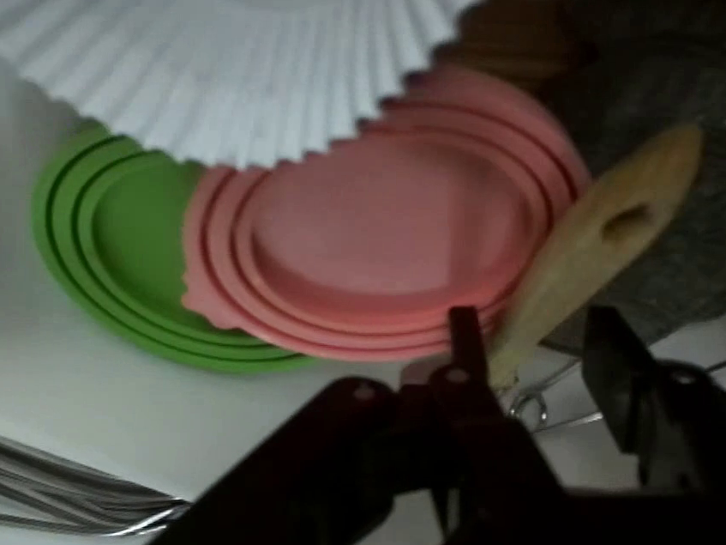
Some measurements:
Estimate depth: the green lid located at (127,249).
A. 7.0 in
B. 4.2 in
A. 7.0 in
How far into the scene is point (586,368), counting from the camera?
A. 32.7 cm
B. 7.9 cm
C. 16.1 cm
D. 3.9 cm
C. 16.1 cm
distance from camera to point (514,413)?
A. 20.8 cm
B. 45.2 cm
A. 20.8 cm
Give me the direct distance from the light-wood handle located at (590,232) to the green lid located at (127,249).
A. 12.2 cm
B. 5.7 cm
A. 12.2 cm
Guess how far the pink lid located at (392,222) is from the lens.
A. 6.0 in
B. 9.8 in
A. 6.0 in
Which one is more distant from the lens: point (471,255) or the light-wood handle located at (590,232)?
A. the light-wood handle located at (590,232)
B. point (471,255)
B. point (471,255)
